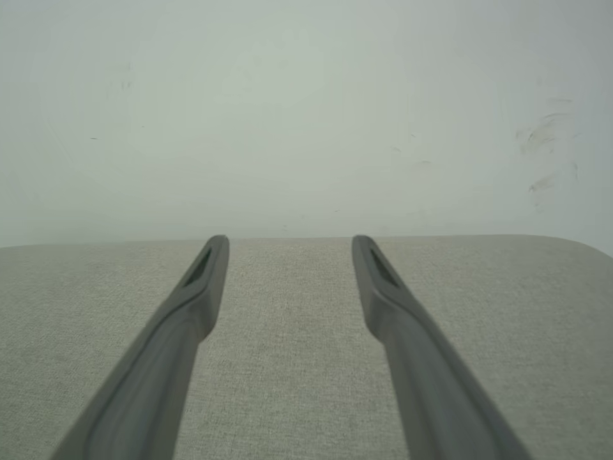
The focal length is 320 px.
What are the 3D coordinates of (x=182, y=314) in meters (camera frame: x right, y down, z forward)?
(-0.031, 0.021, 0.075)

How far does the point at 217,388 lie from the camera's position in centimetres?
24.3

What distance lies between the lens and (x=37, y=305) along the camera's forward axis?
1.147ft

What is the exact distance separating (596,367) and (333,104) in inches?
19.00

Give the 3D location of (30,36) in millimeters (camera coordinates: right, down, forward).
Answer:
(-523, -369, 530)

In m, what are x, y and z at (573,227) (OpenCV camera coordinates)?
(0.514, -0.006, 0.612)

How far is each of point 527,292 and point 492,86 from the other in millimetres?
360

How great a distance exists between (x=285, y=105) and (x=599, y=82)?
1.690 feet

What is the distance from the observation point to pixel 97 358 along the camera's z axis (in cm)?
27.3

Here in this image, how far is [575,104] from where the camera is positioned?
52.0 centimetres

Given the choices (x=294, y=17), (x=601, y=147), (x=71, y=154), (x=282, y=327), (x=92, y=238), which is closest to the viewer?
(x=282, y=327)

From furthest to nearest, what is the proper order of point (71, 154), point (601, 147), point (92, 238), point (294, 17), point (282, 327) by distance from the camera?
point (92, 238) → point (71, 154) → point (601, 147) → point (294, 17) → point (282, 327)

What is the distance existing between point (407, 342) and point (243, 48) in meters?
0.577

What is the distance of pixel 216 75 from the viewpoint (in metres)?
0.540

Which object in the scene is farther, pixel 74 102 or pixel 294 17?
pixel 74 102

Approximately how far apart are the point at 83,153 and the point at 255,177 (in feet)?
1.237

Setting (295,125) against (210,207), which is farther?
(210,207)

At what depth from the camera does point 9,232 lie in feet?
2.391

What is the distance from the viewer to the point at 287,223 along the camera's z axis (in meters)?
0.652

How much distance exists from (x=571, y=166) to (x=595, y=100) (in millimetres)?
111

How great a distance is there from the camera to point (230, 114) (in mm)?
567

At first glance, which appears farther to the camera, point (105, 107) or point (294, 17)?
point (105, 107)

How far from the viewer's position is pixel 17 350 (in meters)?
0.283
